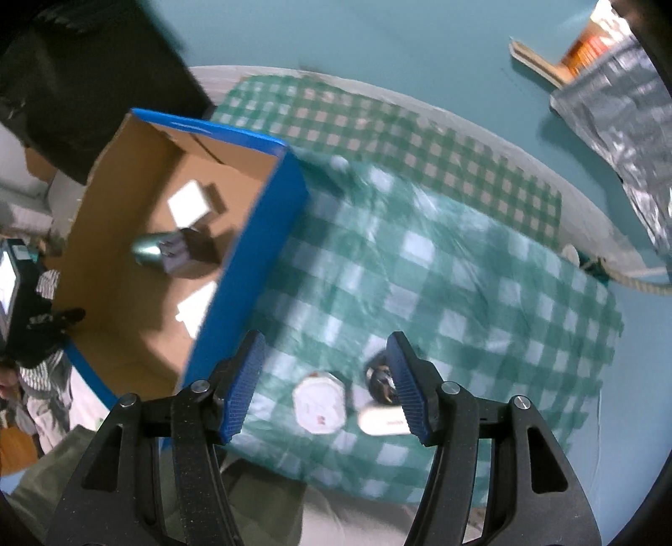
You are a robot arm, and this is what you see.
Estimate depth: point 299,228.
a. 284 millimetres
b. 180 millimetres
a.
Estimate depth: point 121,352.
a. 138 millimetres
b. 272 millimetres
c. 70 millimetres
b.
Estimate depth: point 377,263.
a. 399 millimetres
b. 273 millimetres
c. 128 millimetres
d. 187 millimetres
b.
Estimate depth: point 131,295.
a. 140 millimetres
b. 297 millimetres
b.
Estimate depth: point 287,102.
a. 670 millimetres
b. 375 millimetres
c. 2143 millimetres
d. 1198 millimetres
a.
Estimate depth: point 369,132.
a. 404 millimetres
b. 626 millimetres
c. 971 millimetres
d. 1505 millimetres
b.
